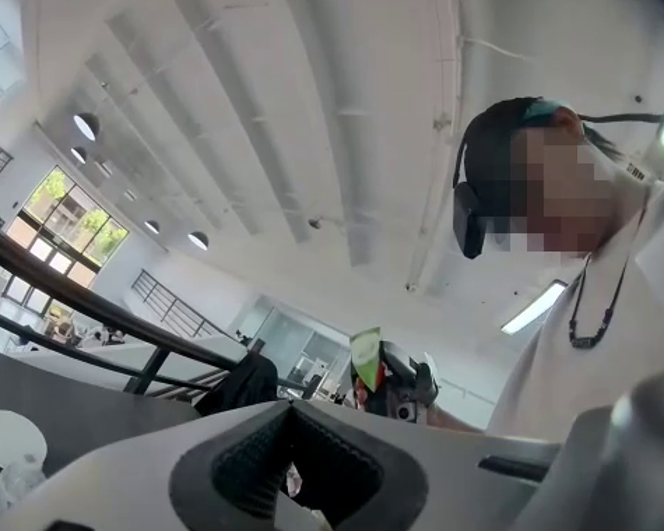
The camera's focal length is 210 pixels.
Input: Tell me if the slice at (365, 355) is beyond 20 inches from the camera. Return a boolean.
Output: false
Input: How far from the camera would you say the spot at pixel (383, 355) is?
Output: 11.5 inches
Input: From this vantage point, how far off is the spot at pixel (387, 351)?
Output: 11.5 inches
